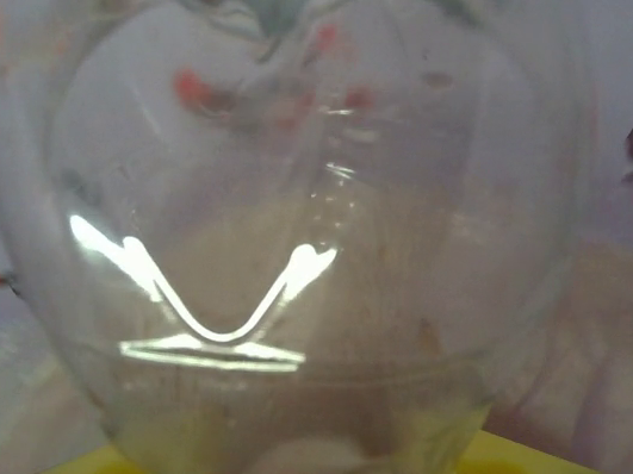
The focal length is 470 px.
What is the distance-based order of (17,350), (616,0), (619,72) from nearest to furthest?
(616,0) → (619,72) → (17,350)

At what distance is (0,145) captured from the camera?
334 millimetres

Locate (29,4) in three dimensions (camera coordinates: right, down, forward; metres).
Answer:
(-0.164, -0.133, 0.261)

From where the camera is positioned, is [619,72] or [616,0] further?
[619,72]

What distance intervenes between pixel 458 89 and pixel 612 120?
0.313 feet

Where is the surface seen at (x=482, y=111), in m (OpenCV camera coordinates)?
(0.099, -0.075, 0.283)

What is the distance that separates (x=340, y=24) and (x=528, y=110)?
0.122 m

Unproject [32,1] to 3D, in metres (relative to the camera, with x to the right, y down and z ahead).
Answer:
(-0.161, -0.134, 0.260)

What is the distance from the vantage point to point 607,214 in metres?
0.344

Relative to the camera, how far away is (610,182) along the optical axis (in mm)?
320

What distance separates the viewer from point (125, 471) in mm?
66

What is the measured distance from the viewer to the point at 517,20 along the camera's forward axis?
9.63 inches

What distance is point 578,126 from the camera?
0.943 feet

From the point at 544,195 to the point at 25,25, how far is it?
0.340 meters

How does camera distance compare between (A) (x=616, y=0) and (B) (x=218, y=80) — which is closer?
(A) (x=616, y=0)

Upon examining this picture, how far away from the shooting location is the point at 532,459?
67mm

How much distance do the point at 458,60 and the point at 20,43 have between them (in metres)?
0.261

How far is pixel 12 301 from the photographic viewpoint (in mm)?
563

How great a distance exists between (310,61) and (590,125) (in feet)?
0.569

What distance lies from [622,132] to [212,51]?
25.3 centimetres

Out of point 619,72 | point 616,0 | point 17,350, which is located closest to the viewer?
point 616,0

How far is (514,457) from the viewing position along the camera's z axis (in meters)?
0.067
